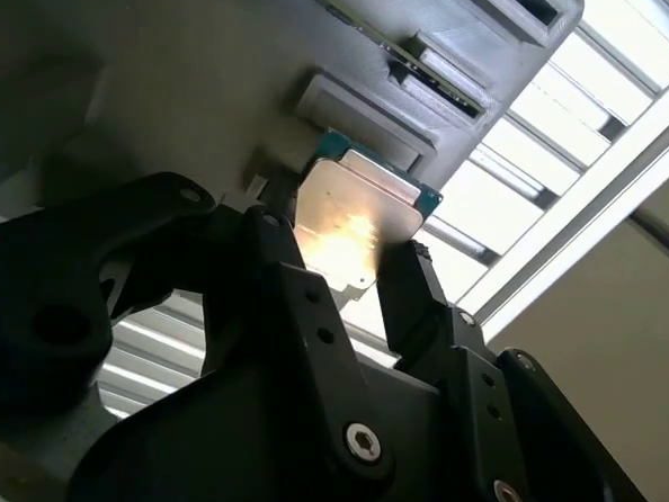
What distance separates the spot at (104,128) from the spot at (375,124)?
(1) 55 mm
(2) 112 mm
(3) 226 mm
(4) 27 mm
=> 2
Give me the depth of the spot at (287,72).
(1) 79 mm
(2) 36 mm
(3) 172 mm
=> 3
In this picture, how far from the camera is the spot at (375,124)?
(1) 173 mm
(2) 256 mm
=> 1
